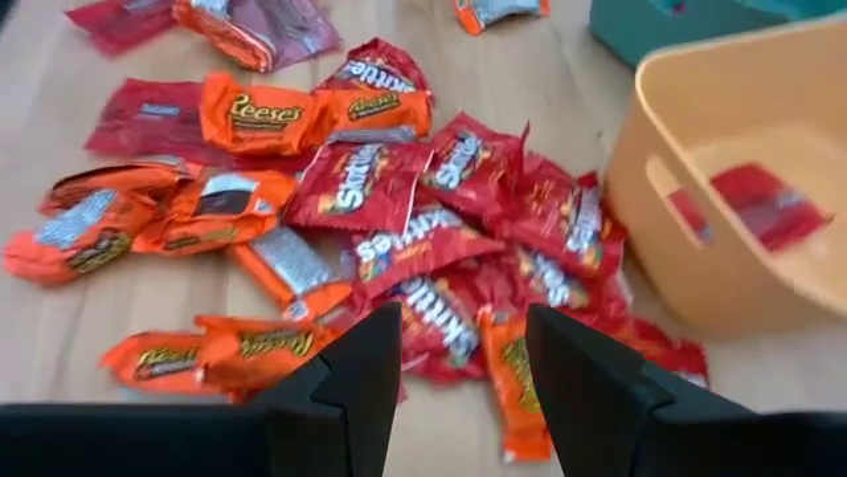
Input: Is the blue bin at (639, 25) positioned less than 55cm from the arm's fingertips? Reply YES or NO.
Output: YES
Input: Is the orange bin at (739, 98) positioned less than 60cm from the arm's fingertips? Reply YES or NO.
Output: YES
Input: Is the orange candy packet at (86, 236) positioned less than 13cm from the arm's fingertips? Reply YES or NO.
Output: NO
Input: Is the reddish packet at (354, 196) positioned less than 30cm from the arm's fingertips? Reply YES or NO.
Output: YES
